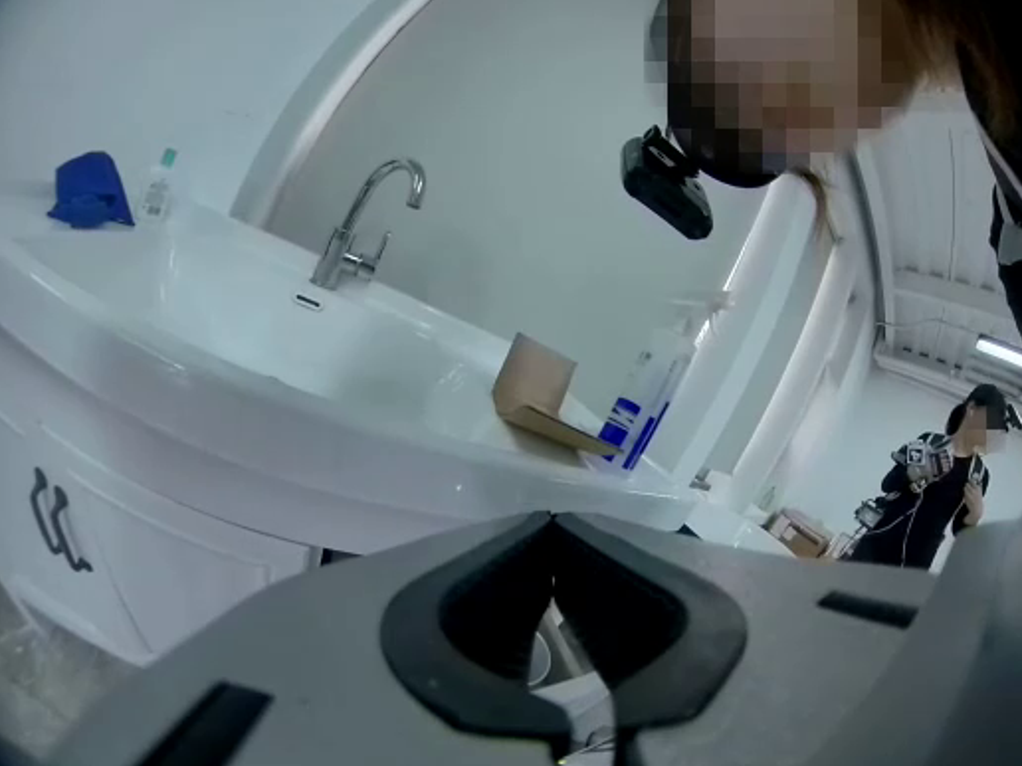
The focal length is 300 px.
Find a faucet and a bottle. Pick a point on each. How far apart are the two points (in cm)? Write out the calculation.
Faucet: pixel (337, 258), depth ≈ 44.3 cm
Bottle: pixel (640, 408), depth ≈ 33.6 cm
Difference across the image ≈ 53.7 cm
Depth difference = 44.3 − 33.6 = 10.7 cm
Distance = √(difference across the image² + depth difference²) = √(53.7² + 10.7²) = 54.8 cm
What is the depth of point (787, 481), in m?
2.15
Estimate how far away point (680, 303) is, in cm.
34.6
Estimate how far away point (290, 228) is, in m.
0.55
